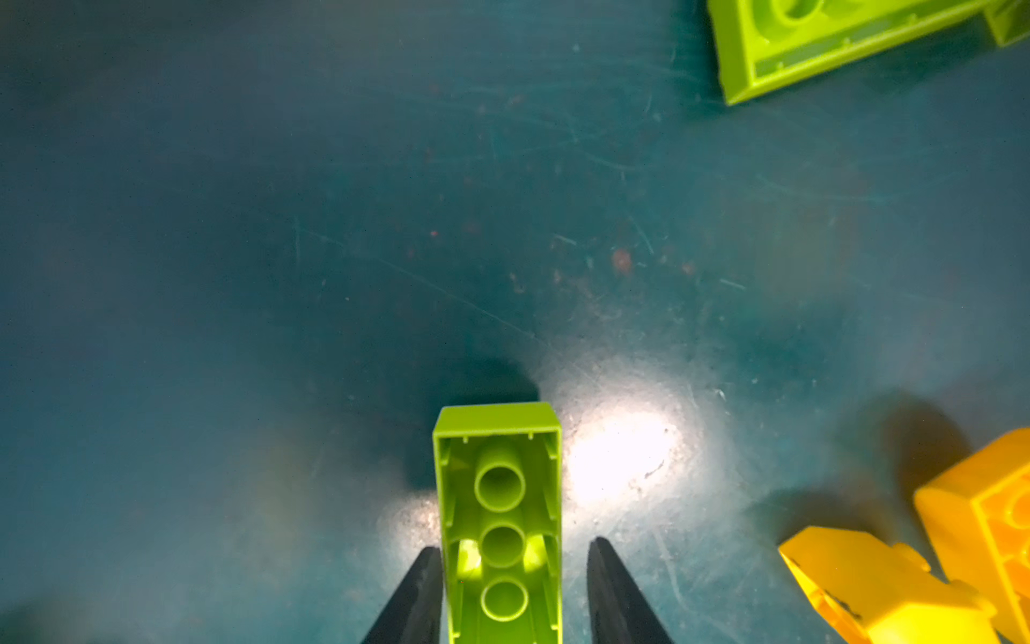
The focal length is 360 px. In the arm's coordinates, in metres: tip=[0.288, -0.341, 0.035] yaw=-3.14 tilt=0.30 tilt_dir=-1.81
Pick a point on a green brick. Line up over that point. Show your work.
Green brick: pixel (498, 441)
Going straight down, the gripper lands at: (510, 540)
Error right in the picture ≈ -0.003 m
Error up in the picture ≈ 0.023 m
Picture right, in the arm's axes = (cos(yaw), sin(yaw)) = (cos(-3.14), sin(-3.14)) = (-1.000, -0.002)
Picture up, in the arm's axes = (-sin(yaw), cos(yaw)) = (0.002, -1.000)
Move = error right × picture right + error up × picture up = -0.003 × (-1.000, -0.002) + 0.023 × (0.002, -1.000) = (0.003, -0.023) m
Target = tip + move = (0.288, -0.341) + (0.003, -0.023) = (0.291, -0.364) m
Length of the move = √(0.003² + (-0.023)²) = 0.023 m
Lined up to begin with (within 0.02 m)? 0.023 ≥ 0.02, so no
